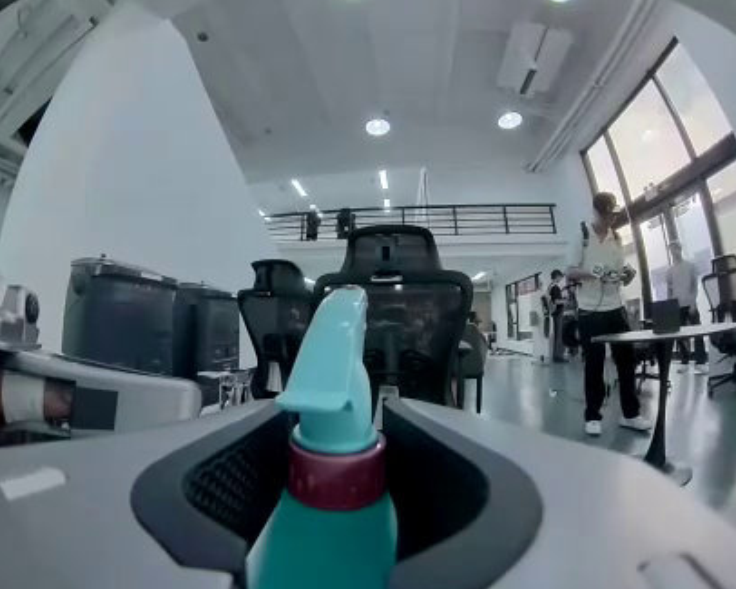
> From where the camera stands, is the railed balcony @ (492, 216) or the surface at (187, 249) closer?
A: the surface at (187, 249)
B: the railed balcony @ (492, 216)
A
> How much distance lies between the railed balcony @ (492, 216) and the surface at (211, 316), point to point?
A: 10.1 ft
B: 2.5 ft
C: 5.1 ft
D: 20.3 ft
D
> How far would I have to move to get from the surface at (524, 194) to the surface at (202, 240) in a straight line?
A: 10.2 ft
B: 22.1 ft
C: 4.7 ft
D: 47.9 ft
B
> I'd like the distance from the camera to the surface at (211, 316).
A: 4.1 ft
B: 5.9 ft
B
> What's the camera's distance to the surface at (530, 287)?
A: 33.1 ft
B: 9.5 ft
C: 21.8 ft
D: 14.4 ft
C
> Straight-line distance, the surface at (526, 69) to the surface at (530, 287)?
A: 16.6 ft
B: 7.9 ft
C: 1.8 ft
D: 3.8 ft
A
> From the surface at (187, 249), how far is the surface at (570, 386)?
A: 7.2 ft
B: 14.7 ft
C: 29.8 ft
D: 60.5 ft
B
